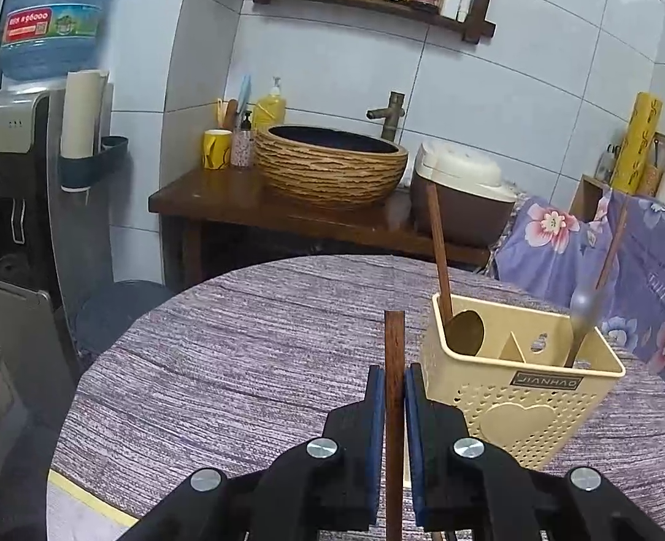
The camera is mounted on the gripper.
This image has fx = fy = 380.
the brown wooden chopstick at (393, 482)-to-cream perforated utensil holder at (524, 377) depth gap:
9.6 cm
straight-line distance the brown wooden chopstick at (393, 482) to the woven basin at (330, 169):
72.5 cm
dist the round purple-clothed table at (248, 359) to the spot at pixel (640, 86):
157.0 cm
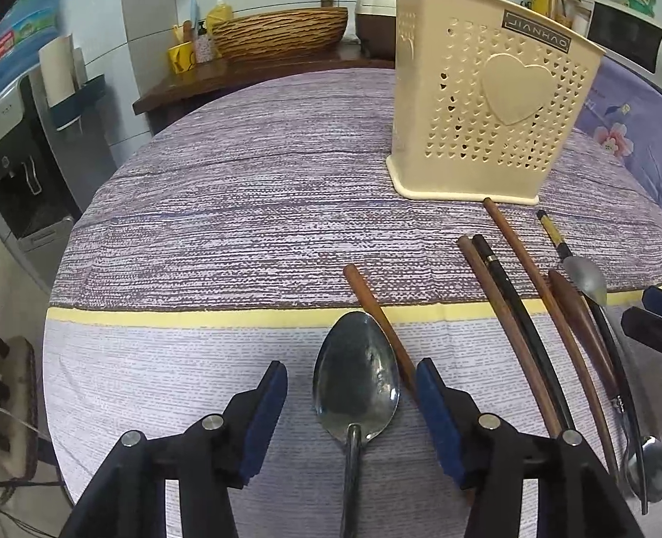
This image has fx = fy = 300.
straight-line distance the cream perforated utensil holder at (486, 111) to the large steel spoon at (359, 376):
17.2 cm
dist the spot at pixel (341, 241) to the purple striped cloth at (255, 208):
7.2 cm
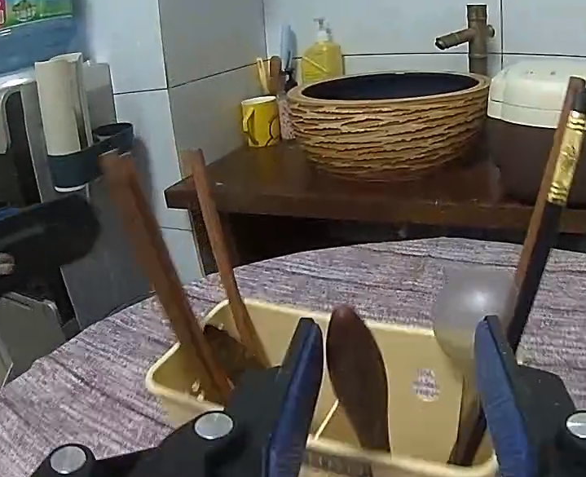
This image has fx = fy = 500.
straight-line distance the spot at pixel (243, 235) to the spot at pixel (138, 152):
30.0 cm
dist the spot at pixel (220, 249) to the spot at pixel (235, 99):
97.2 cm
